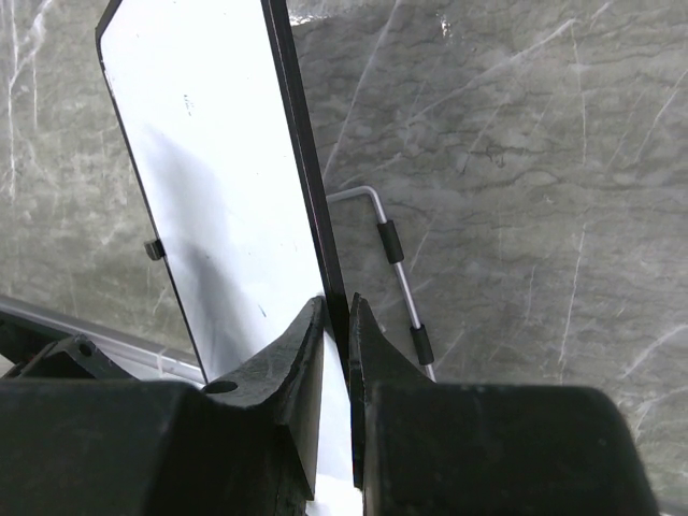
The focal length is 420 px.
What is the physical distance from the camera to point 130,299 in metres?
0.384

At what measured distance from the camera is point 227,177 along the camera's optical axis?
16.8cm

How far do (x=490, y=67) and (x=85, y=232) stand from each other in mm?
357

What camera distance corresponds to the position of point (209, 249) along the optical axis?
0.212 m

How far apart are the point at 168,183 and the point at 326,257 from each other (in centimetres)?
13.0

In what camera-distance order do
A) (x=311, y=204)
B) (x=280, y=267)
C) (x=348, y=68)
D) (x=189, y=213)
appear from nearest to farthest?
(x=311, y=204), (x=280, y=267), (x=189, y=213), (x=348, y=68)

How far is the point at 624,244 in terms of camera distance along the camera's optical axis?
22.3 cm

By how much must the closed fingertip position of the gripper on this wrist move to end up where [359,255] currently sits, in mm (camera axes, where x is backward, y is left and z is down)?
(-133, -10, -19)

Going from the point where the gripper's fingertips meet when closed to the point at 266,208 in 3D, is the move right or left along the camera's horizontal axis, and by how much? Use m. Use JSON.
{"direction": "left", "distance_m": 0.026}

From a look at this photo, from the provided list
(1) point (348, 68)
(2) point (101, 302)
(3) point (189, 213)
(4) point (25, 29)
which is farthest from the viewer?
(2) point (101, 302)

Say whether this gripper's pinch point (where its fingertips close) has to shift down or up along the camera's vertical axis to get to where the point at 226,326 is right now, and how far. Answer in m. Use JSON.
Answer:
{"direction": "down", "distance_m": 0.020}

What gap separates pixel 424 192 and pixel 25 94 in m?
0.341

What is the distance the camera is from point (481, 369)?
0.914 ft

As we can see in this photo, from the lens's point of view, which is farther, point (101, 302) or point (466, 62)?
point (101, 302)

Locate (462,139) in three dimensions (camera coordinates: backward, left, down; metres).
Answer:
(-0.235, -0.062, -0.065)

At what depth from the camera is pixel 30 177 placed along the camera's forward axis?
377mm

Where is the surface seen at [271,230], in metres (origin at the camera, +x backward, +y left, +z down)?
(-0.156, 0.030, -0.009)

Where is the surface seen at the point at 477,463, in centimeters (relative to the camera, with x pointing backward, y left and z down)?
(-3.0, -0.9, 1.5)

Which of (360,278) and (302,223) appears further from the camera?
(360,278)

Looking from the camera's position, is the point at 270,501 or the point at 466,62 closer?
the point at 270,501

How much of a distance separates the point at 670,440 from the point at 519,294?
0.409 feet

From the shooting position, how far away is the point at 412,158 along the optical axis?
24.9 cm

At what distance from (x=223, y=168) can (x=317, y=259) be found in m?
0.061

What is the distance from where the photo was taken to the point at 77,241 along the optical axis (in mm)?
383

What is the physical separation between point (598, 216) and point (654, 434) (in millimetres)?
141

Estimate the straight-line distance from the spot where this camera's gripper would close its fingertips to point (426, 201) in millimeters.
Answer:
127

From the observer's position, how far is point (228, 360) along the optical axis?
0.247 m
